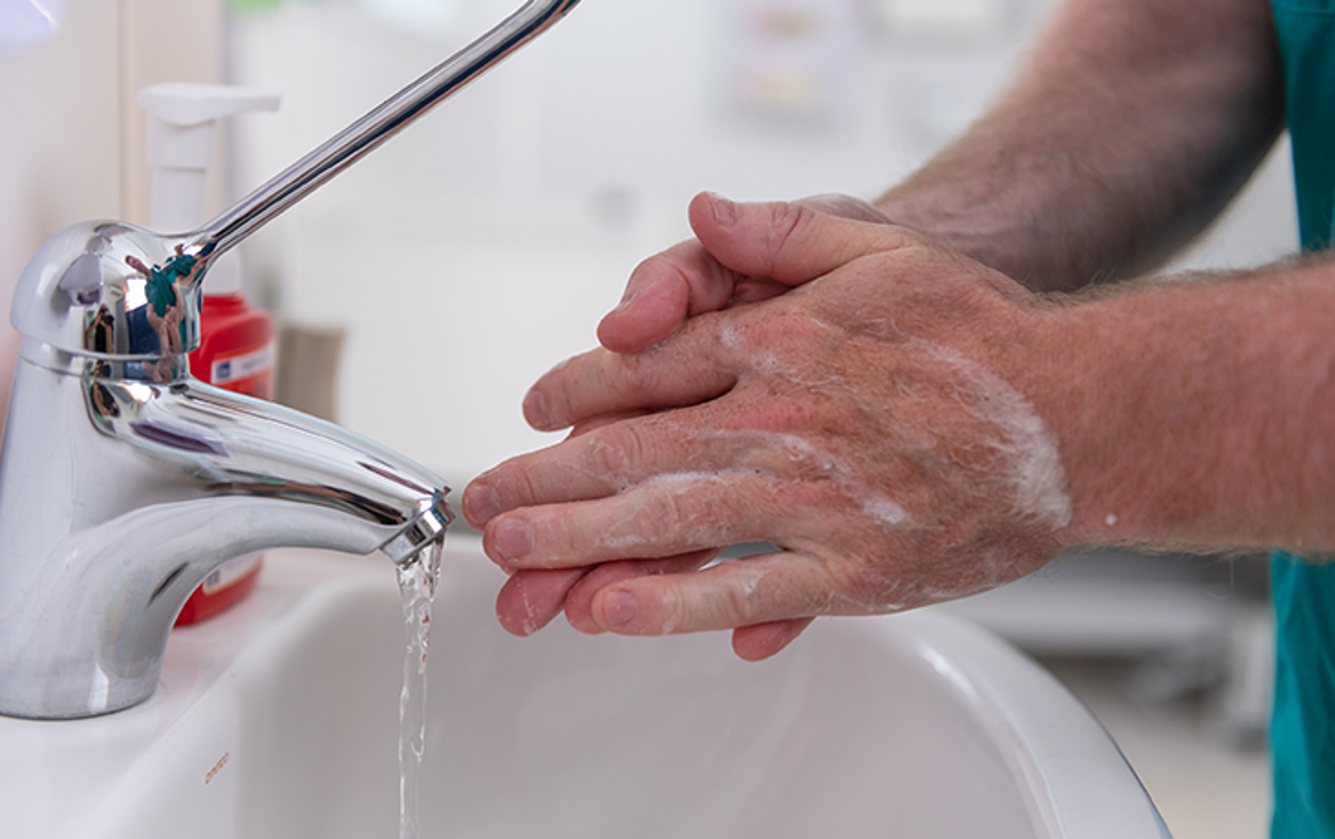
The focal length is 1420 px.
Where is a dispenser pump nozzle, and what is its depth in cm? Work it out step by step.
Pixel: (191, 156)
Edge pixels: (194, 84), (205, 291)
Apparent size = sqrt((205 - 194)^2 + (291 - 84)^2) = 207 px
True size ≈ 7.9 cm
Depth = focal length * true size / apparent size = 1420 * 7.9 / 207 = 54.2 cm
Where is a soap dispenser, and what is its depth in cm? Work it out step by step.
Pixel: (222, 287)
Edge pixels: (192, 86), (240, 598)
Apparent size = sqrt((240 - 192)^2 + (598 - 86)^2) = 514 px
True size ≈ 19.8 cm
Depth = focal length * true size / apparent size = 1420 * 19.8 / 514 = 54.7 cm
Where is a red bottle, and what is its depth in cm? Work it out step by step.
Pixel: (238, 373)
Edge pixels: (220, 611), (224, 264)
Apparent size = sqrt((224 - 220)^2 + (611 - 264)^2) = 347 px
True size ≈ 13.7 cm
Depth = focal length * true size / apparent size = 1420 * 13.7 / 347 = 56.1 cm
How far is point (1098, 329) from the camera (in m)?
0.48
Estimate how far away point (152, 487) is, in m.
0.47
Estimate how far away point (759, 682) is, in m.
0.63
